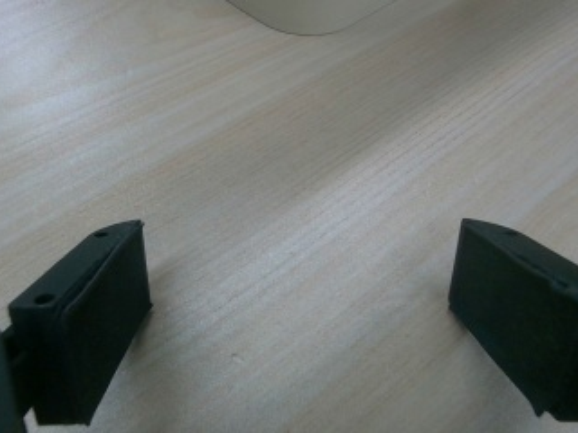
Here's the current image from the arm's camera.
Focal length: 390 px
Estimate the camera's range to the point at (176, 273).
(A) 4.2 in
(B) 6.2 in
A
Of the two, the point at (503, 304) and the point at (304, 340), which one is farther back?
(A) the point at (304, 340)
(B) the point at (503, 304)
A
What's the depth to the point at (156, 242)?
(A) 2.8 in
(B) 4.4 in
B
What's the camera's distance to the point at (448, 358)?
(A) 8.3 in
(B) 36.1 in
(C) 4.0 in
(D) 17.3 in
C
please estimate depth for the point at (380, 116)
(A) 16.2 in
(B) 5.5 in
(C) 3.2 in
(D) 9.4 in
B
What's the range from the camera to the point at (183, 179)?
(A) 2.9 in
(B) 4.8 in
B
